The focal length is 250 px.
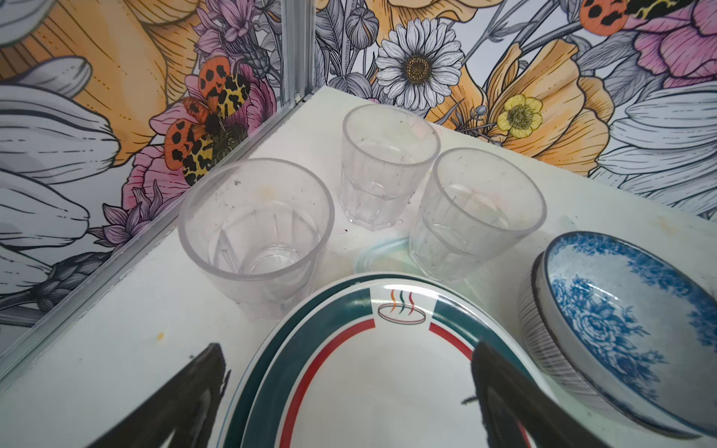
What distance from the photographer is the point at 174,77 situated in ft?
0.814

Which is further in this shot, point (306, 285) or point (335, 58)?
point (335, 58)

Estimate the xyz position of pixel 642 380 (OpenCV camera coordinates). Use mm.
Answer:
(198, 104, 170)

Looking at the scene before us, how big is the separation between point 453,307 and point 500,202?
3.79 inches

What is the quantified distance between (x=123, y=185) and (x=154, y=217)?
0.052m

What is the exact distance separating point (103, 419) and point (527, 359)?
26.1cm

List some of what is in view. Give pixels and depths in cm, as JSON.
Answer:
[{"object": "blue-patterned bowl", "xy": [621, 322], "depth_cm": 19.4}]

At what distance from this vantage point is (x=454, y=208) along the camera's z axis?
16.7 centimetres

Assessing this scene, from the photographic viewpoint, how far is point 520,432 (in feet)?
0.260

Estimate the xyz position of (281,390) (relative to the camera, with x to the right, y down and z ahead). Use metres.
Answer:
(-0.038, 0.091, 0.140)

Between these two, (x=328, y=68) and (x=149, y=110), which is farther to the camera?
(x=328, y=68)

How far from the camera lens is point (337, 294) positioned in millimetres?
171

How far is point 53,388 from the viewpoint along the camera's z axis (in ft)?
0.499

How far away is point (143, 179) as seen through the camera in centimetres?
25.5

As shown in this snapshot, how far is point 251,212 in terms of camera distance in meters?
0.189

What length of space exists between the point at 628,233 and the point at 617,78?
7.12 inches

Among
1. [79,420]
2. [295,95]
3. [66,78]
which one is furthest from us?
[295,95]

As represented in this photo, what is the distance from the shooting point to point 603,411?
148 mm
